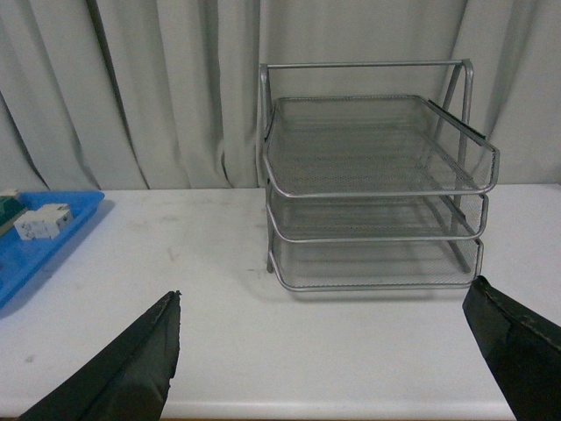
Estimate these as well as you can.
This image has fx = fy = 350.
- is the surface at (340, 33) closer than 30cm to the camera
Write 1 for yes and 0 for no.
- 0
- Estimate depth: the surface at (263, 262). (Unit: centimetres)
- Estimated at 51.5cm.
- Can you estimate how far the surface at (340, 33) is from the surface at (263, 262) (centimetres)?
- Roughly 37.9cm in a straight line.
